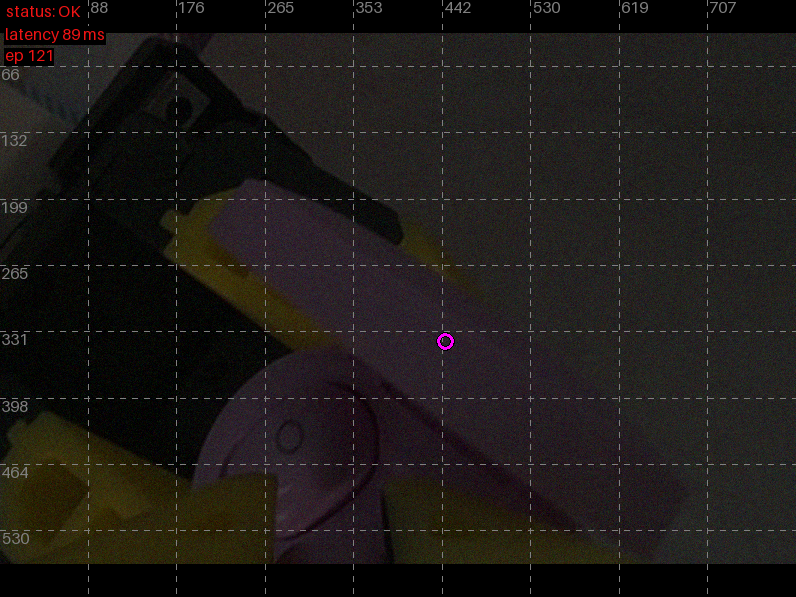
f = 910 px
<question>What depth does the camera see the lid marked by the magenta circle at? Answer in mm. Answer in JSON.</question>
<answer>{"value_mm": 77}</answer>
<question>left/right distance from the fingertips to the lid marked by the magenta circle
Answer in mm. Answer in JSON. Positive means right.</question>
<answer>{"right_mm": 9}</answer>
